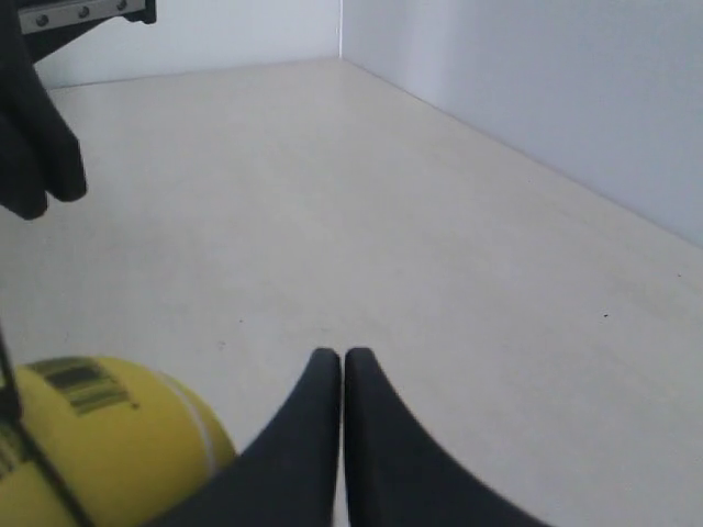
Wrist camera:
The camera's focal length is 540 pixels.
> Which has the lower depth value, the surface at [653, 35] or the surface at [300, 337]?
The surface at [300, 337]
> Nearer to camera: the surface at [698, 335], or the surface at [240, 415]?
The surface at [240, 415]
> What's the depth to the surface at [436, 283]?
39.0 cm
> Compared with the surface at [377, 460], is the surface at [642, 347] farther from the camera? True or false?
True
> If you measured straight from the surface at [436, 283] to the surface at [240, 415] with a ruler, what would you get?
17.0 cm
